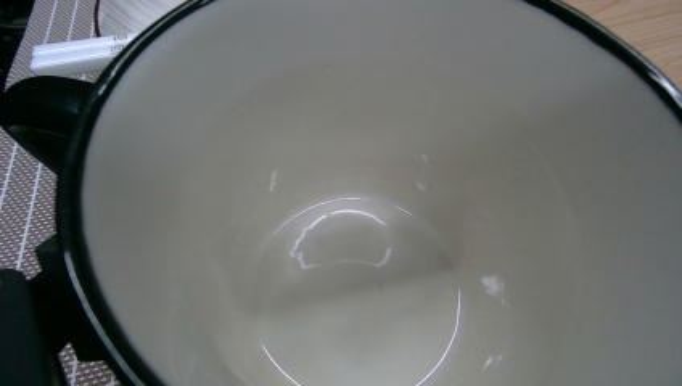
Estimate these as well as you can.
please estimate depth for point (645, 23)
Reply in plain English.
Maybe 23cm.
